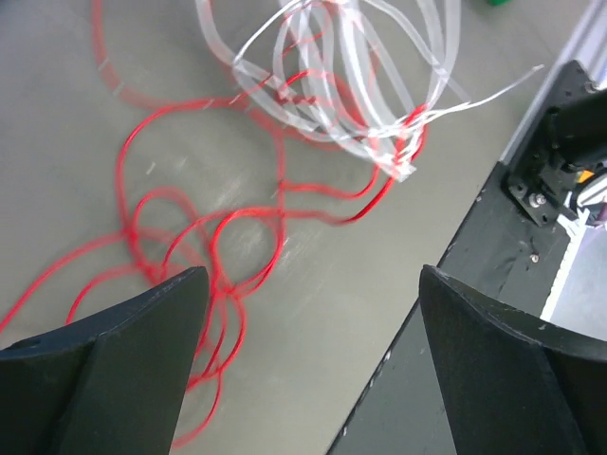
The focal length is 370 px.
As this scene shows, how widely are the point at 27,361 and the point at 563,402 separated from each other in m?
0.09

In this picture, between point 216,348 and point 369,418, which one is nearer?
point 216,348

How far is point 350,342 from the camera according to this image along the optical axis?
246mm

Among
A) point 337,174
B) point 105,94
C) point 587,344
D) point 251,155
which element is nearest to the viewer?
point 587,344

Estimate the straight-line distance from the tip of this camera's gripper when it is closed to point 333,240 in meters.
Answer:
0.10

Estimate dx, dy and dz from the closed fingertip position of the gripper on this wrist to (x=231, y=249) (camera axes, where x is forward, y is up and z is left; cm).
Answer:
(6.9, 0.6, 4.6)

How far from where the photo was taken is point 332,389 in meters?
0.24

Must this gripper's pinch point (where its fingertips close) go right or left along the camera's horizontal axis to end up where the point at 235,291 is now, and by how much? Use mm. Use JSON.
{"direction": "left", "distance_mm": 43}

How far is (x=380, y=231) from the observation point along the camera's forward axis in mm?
267

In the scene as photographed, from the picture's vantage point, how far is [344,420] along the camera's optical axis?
9.33 inches

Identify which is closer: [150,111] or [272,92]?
[150,111]

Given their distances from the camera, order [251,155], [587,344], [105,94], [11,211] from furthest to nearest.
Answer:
[251,155] > [105,94] > [11,211] > [587,344]

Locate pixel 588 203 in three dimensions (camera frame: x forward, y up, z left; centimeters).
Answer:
(37.9, 2.6, -29.0)

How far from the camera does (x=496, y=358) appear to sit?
0.09m

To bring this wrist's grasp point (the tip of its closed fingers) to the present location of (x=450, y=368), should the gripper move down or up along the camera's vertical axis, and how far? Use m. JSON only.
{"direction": "down", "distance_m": 0.024}

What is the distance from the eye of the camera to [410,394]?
259 mm

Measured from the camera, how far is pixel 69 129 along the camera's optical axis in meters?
0.19

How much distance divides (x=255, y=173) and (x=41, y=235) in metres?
0.12

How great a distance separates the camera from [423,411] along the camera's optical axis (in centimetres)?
26.2

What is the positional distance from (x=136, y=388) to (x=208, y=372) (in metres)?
0.12

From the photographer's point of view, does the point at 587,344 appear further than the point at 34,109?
No

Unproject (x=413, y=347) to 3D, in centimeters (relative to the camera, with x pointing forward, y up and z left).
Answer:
(26.6, -8.6, -7.6)

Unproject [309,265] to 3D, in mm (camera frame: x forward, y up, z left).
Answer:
(240, -24, -1)

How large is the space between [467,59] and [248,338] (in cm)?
30.4

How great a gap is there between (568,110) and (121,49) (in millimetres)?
370

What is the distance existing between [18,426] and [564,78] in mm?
496

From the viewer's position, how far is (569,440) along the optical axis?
0.212 feet
